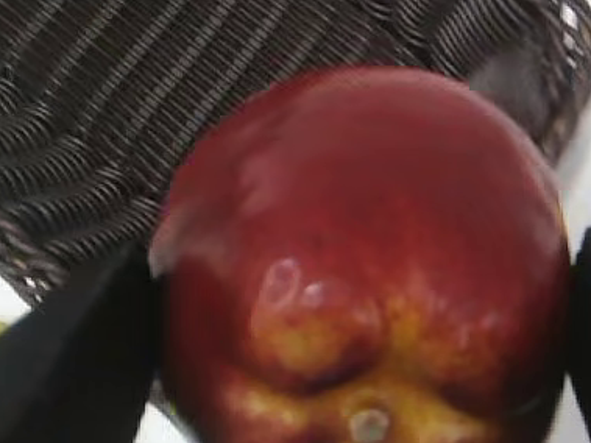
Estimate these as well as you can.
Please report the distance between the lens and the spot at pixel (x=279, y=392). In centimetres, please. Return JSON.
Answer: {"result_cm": 9.8}
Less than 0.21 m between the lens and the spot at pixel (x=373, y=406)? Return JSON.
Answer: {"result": true}
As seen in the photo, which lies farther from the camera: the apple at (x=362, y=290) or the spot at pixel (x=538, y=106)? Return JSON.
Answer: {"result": "spot at pixel (x=538, y=106)"}
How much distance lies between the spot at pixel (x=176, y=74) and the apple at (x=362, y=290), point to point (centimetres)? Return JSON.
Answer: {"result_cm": 27.5}
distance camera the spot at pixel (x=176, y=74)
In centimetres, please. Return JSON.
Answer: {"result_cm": 35.0}
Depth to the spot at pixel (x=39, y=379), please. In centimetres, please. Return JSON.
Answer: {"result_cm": 8.6}
